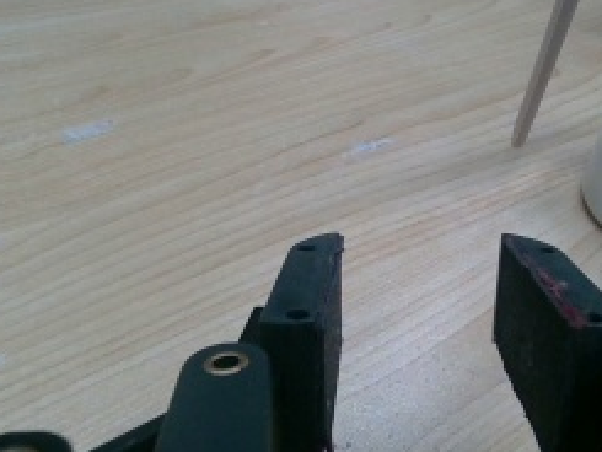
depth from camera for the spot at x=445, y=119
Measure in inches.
9.9 inches
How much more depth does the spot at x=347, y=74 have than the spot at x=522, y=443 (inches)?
6.4 inches
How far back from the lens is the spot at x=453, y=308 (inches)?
6.5 inches
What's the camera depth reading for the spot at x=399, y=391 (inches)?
5.6 inches
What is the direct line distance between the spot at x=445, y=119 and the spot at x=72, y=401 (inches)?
7.6 inches
